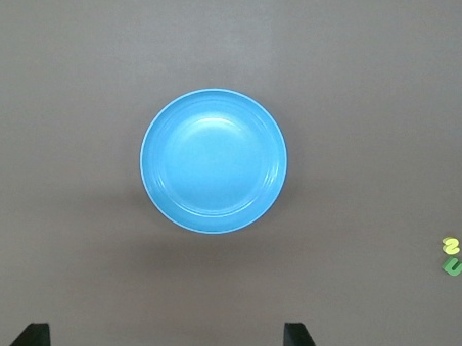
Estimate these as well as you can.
[request] Would a ruler show the blue plate as wider than 40 cm?
[A] Yes [B] No
[reply] B
[request] what depth is the blue plate at
[A] 486.8 cm [B] 235.3 cm [C] 55.0 cm [D] 113.7 cm
[reply] C
